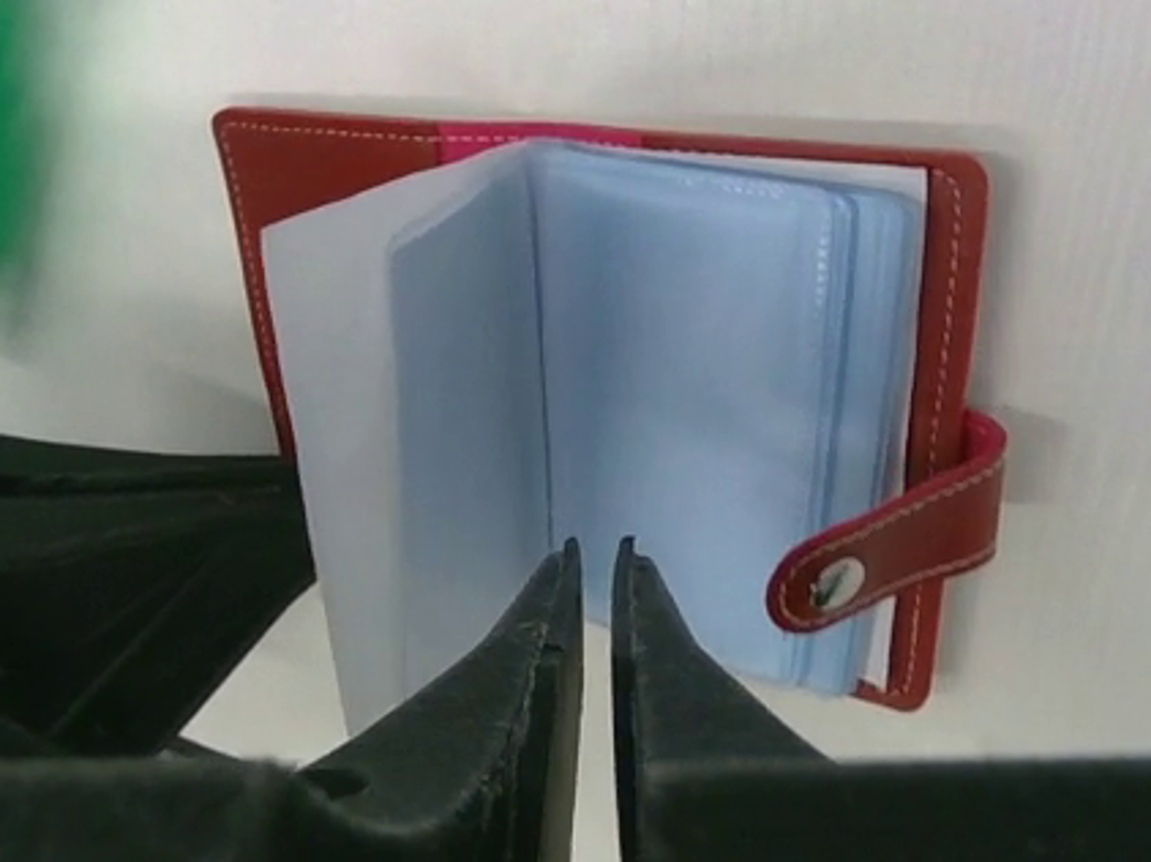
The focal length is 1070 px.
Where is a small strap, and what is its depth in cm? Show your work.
Location: (936, 533)
Opposite edges: (796, 629), (1001, 466)
Span in pixels = √((1001 - 796)² + (629 - 466)²) = 262 px
True span ≈ 4.2 cm
Distance from the camera = focal length · true span / span in pixels = 1070 · 4.2 / 262 = 17.2 cm
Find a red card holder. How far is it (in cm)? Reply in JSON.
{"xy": [293, 165], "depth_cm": 22.2}
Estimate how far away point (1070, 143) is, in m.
0.16
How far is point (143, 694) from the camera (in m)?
0.22
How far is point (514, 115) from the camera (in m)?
0.20
